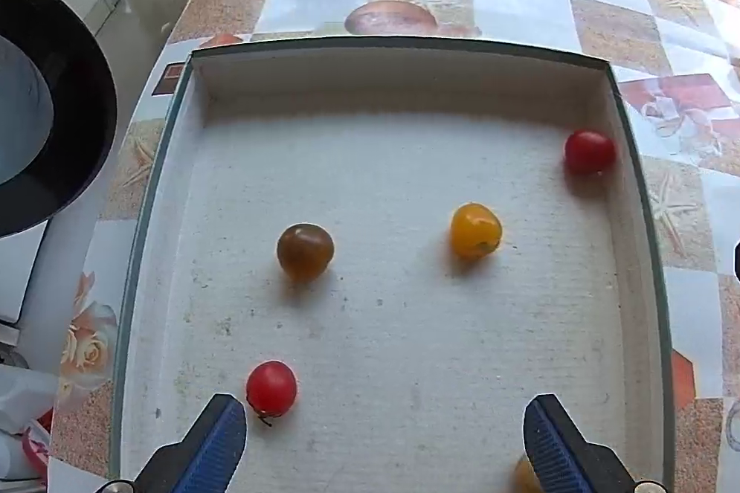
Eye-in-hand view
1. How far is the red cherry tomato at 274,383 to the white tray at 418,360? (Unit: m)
That's roughly 0.057 m.
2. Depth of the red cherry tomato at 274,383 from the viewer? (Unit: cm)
The depth is 16.3 cm.
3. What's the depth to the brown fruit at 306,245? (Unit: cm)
I'd say 17.5 cm.
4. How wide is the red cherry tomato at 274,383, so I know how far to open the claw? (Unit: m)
0.019 m wide.
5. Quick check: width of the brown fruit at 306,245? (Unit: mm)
I'd say 22 mm.
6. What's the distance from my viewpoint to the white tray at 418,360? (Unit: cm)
I'd estimate 18.0 cm.
